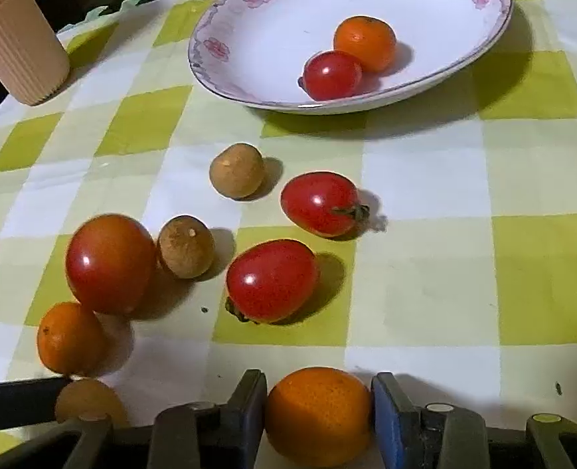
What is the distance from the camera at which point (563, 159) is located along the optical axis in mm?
194

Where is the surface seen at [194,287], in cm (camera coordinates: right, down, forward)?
(-4.1, 2.3, 21.3)

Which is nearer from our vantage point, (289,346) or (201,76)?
(289,346)

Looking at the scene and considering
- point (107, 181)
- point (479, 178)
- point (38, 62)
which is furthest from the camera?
point (38, 62)

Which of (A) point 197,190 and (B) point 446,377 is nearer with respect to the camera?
(B) point 446,377

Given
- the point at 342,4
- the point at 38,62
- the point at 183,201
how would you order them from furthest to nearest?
the point at 38,62, the point at 342,4, the point at 183,201

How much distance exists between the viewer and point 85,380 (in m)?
0.17

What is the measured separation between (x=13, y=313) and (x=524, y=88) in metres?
0.29

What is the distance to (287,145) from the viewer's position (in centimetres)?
24.7

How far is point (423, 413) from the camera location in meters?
0.10

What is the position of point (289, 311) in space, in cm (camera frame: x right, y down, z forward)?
(0.0, 2.9, 18.2)

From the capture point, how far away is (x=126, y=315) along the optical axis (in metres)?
0.21

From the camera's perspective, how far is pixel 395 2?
0.28m

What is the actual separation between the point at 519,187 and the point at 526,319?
0.200ft

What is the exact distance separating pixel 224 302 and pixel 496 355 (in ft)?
0.36

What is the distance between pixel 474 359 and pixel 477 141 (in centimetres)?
10.4

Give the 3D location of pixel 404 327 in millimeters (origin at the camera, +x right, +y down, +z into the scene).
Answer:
(43, 34, 176)

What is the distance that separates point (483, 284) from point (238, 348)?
0.10 metres

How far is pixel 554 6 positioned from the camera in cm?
25.1

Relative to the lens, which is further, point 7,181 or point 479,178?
point 7,181

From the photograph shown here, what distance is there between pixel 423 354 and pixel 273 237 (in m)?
0.08

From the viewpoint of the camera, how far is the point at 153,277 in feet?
0.73

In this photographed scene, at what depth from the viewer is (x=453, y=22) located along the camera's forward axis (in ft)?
0.83
